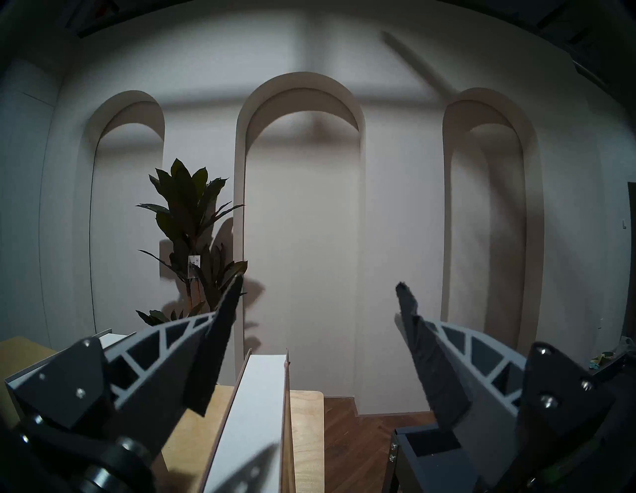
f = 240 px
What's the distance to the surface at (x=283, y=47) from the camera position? ~1.41 m
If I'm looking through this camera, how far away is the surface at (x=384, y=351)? ~1.46 m
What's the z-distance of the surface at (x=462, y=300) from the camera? ~1.63 m
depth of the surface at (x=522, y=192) ~1.60 m
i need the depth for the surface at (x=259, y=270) ~1.65 m
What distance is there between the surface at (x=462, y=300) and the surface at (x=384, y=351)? ~0.70 m
